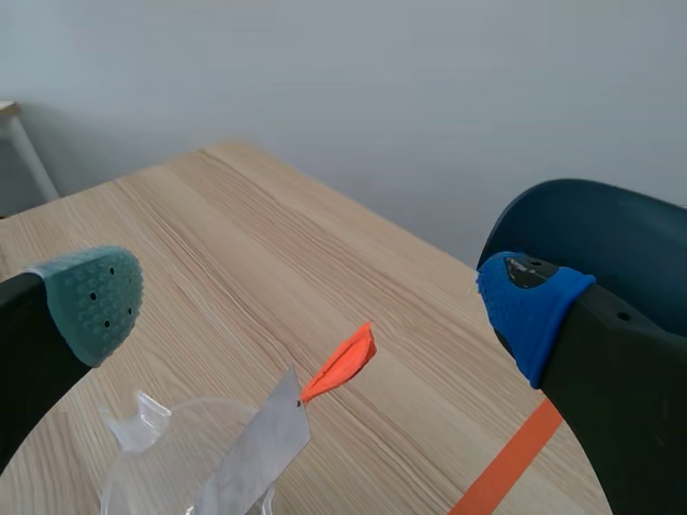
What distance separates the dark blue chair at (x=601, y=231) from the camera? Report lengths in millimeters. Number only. 445
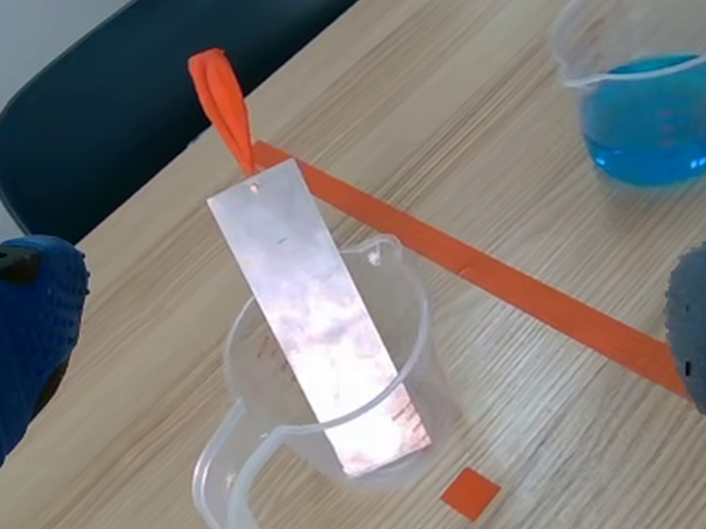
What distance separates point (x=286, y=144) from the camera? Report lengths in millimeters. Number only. 561
